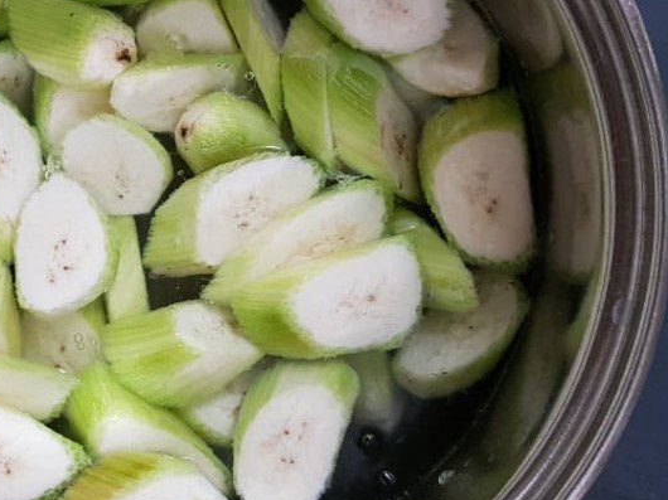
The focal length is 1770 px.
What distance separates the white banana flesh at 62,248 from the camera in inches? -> It's 20.1 in away.
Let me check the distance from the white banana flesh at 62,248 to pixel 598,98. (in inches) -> I get 6.2 in.
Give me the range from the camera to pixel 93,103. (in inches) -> About 20.3 in from the camera.
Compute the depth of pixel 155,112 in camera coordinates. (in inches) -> Pixel 155,112 sits about 20.2 in away.
